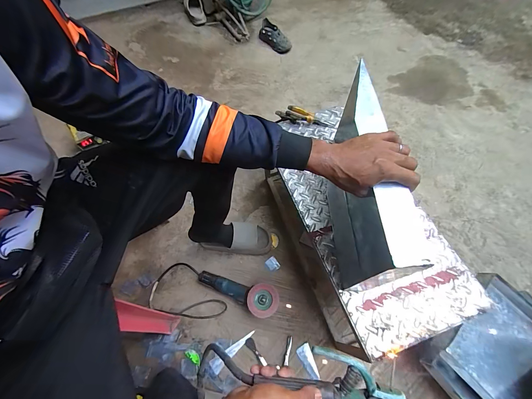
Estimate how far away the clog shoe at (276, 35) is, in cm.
150.3
